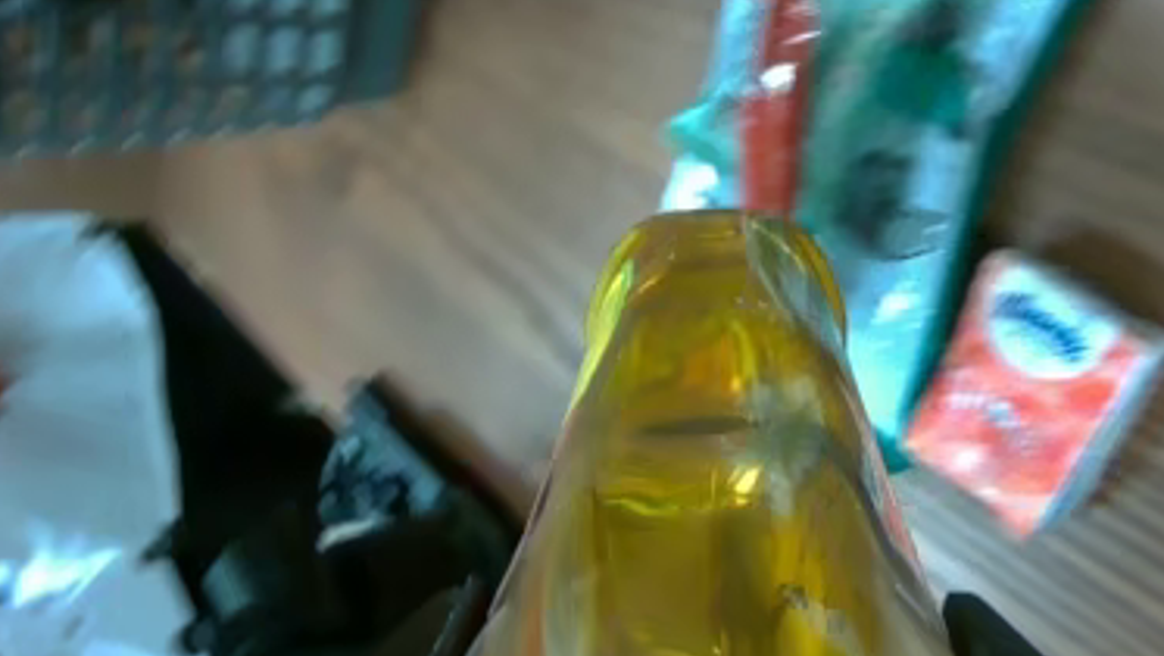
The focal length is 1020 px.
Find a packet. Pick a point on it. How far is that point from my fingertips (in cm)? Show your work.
Where the fingertips would meet: pixel (708, 642), depth: about 9.5 cm
Packet: pixel (1050, 370), depth: about 28.6 cm
Ahead = object depth - fingertip depth = 28.6 - 9.5 = 19.1 cm
Right of the fingertips: about 9.6 cm
Down from the fingertips: about -0.7 cm
Straight-line distance = sqrt(ahead^2 + right^2 + down^2) = sqrt(19.1^2 + 9.6^2 + (-0.7)^2) = 21.4 cm
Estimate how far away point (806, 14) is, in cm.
29.4
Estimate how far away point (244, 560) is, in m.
0.42
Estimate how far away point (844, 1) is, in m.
0.30
